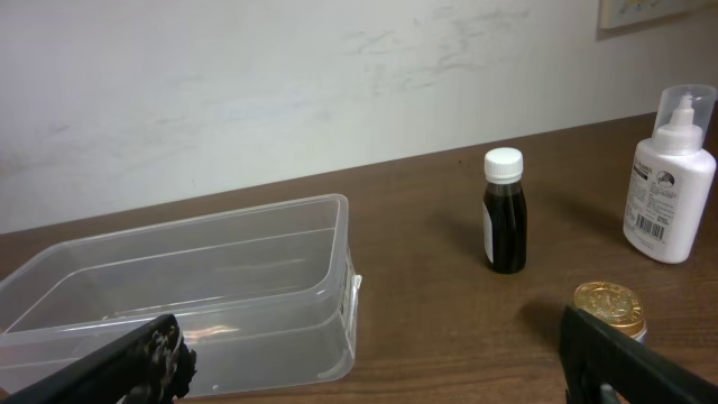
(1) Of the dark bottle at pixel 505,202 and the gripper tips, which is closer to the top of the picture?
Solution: The dark bottle at pixel 505,202.
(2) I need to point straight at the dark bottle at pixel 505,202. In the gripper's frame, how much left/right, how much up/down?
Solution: Right by 12.5 cm / down by 5.7 cm.
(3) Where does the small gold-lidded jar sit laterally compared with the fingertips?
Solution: Right by 16.1 cm.
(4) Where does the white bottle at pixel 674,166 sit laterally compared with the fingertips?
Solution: Right by 23.8 cm.
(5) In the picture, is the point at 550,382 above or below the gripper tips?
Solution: Below.
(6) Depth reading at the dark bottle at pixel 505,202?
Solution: 30.6 cm.
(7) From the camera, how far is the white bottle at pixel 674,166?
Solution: 27.0 cm.
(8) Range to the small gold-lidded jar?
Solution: 23.0 cm.
